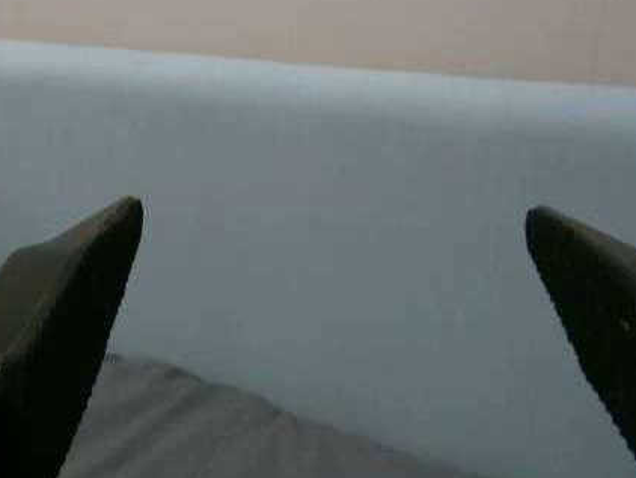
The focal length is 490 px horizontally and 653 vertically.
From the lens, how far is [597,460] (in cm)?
63.3

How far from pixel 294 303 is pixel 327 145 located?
18.2cm

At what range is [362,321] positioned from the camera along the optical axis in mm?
689

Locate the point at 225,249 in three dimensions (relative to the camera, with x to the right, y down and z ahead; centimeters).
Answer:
(-14.0, 1.2, 72.9)

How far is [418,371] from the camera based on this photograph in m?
0.68

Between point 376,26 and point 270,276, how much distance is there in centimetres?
31.9

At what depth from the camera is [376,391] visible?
0.70 m

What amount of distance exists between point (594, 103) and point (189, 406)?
0.59m

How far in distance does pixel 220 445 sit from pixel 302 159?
11.68 inches

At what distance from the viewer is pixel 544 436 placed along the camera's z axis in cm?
64.7

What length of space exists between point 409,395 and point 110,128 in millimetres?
535

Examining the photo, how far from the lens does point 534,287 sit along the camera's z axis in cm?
61.3

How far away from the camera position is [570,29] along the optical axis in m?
0.67

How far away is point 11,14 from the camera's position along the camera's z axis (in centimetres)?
89.2

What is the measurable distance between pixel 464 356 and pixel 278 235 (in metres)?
0.28

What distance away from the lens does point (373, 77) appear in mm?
642

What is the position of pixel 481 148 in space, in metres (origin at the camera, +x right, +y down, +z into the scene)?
(0.196, -0.082, 0.598)

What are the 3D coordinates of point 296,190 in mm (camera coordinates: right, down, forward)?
(-31, -50, 677)
